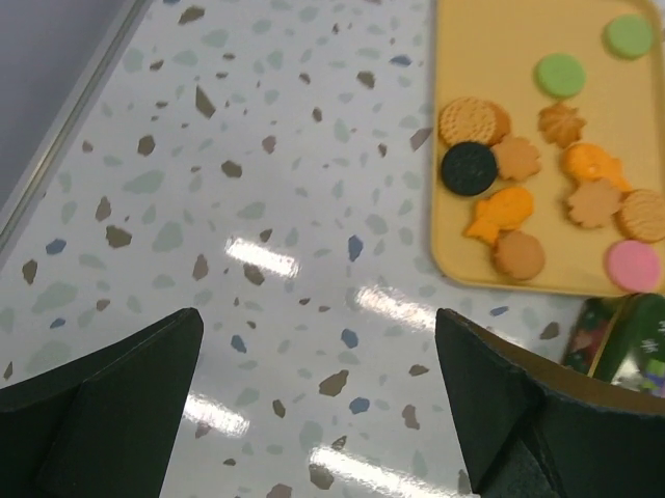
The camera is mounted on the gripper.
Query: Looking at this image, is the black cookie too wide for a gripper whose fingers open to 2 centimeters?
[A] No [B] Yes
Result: B
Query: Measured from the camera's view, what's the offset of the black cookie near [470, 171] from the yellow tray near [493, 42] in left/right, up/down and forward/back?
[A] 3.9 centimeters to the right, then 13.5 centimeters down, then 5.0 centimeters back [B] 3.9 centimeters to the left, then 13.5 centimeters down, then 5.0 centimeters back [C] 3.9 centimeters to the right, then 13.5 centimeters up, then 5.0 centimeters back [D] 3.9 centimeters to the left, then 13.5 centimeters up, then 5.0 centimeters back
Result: B
